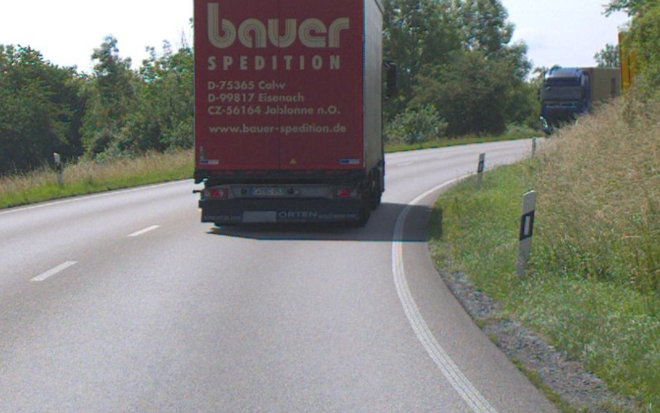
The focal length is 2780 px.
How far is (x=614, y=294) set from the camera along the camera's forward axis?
77.6 feet

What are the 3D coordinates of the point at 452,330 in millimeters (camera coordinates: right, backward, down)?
(932, -21378, 942)

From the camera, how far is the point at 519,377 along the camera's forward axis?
17.6 meters

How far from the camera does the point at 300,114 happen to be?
40.5 metres

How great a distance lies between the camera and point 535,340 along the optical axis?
68.3ft

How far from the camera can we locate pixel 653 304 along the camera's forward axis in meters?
22.5

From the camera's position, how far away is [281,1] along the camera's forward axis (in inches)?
1594

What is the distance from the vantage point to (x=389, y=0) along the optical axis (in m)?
40.0

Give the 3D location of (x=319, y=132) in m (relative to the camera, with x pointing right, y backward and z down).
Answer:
(-0.14, -40.52, -1.07)

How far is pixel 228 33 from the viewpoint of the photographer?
133 ft

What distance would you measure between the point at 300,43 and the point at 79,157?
82.3ft

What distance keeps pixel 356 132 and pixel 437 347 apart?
21.0 metres

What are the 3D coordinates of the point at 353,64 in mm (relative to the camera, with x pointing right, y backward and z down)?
(333, -40455, -2048)

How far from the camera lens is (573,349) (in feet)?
65.3
